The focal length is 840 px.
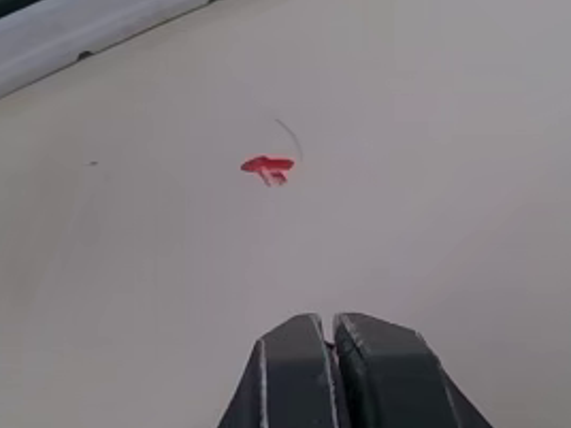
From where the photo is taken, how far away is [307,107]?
0.754ft

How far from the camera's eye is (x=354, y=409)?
0.238 feet

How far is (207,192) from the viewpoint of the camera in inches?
8.15

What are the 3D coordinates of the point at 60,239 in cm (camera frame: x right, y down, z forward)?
(-5.5, 0.6, 20.3)

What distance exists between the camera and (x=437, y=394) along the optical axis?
7.1 cm

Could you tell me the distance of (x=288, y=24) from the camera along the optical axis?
268 millimetres

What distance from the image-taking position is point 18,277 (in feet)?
0.637

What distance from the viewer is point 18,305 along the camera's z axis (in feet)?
0.612

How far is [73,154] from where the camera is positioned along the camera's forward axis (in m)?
0.232

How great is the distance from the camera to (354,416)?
0.072m

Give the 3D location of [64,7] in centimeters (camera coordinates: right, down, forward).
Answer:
(-6.8, -6.3, 25.9)

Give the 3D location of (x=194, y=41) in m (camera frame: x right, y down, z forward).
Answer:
(-0.029, -0.054, 0.269)
